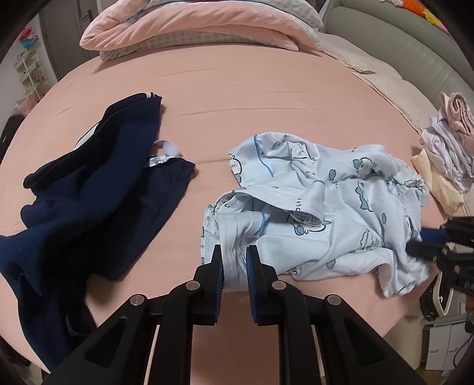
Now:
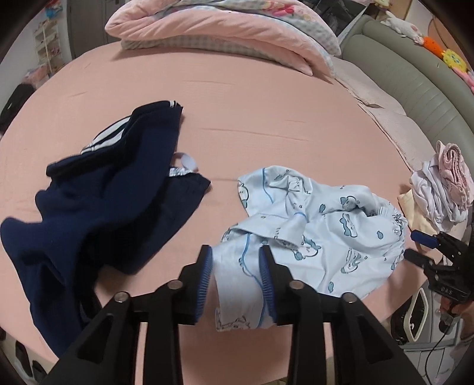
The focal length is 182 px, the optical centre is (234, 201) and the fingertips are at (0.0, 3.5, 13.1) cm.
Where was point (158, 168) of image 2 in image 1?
[135, 159]
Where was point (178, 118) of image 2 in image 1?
[158, 109]
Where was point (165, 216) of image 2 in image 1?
[148, 211]
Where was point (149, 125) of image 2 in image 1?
[126, 120]
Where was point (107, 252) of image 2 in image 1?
[92, 261]
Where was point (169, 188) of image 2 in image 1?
[150, 180]
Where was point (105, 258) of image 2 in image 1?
[90, 267]
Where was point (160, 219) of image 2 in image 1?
[143, 216]
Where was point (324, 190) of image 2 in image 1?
[333, 153]
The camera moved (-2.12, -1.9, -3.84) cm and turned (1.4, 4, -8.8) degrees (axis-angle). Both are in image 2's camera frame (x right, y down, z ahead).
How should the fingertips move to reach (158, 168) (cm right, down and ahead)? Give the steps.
Same point in image 1: (135, 159)
Lens distortion: too large to triangulate
Depth by eye ≈ 21.7 cm
Right of the camera ≈ -9.8 cm
Down from the camera ≈ -4.3 cm
From the fingertips = (right, down, depth) - fingertips = (-9.8, -4.3, 21.7) - (0.0, 3.5, 13.1) = (-9.8, -7.8, 8.6) cm
Between the fingers? no
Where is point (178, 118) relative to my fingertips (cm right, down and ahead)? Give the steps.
Same point in image 1: (158, 109)
Lens distortion: too large to triangulate
Depth by eye ≈ 28.1 cm
Right of the camera ≈ -9.6 cm
Down from the camera ≈ -14.4 cm
From the fingertips = (right, down, depth) - fingertips = (-9.6, -14.4, 28.1) - (0.0, 3.5, 13.1) = (-9.6, -17.9, 15.0) cm
Between the fingers? no
